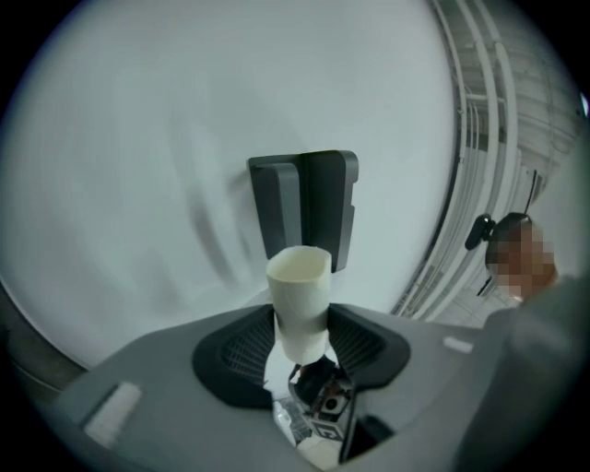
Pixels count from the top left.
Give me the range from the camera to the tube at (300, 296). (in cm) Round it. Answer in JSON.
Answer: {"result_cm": 8}
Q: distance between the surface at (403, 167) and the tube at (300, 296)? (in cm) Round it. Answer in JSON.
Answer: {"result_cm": 40}
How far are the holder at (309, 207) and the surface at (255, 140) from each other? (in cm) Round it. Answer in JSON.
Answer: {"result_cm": 12}
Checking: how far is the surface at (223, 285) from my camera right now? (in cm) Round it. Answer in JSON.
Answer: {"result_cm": 21}
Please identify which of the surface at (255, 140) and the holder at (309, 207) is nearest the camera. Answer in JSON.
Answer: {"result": "surface at (255, 140)"}
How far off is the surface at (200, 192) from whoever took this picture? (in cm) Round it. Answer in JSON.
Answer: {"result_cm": 14}
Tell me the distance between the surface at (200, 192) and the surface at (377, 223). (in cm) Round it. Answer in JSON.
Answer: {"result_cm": 36}
